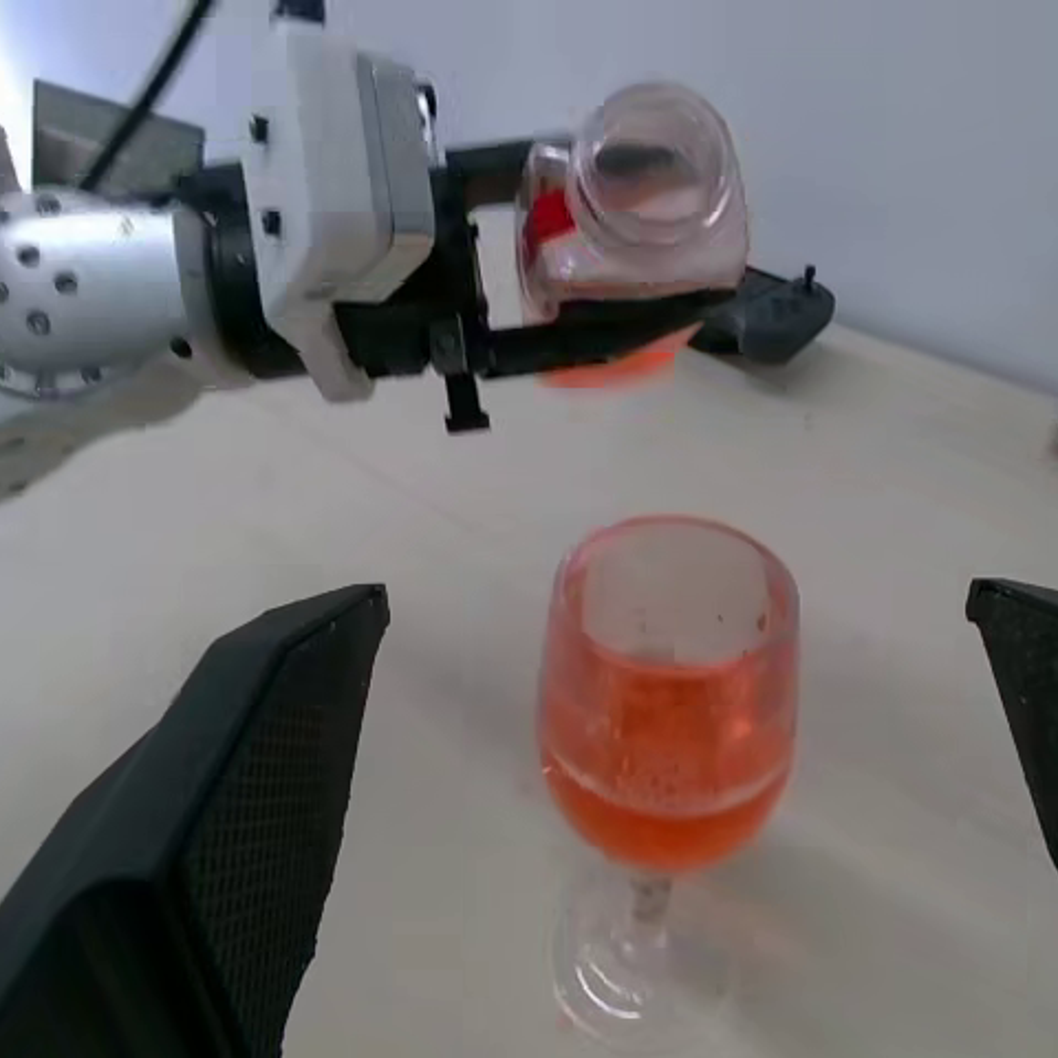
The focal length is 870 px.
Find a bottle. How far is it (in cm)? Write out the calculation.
Pixel: (631, 210)
Edges: (518, 214), (740, 176)
Span in the image = √((740 − 518)² + (214 − 176)²) = 225 px
Real span ≈ 5.7 cm
Distance from the camera = focal length × real span / span in the image = 870 × 5.7 / 225 = 22.0 cm
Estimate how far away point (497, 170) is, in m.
0.233
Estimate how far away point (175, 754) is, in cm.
6.4
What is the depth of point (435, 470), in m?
0.536
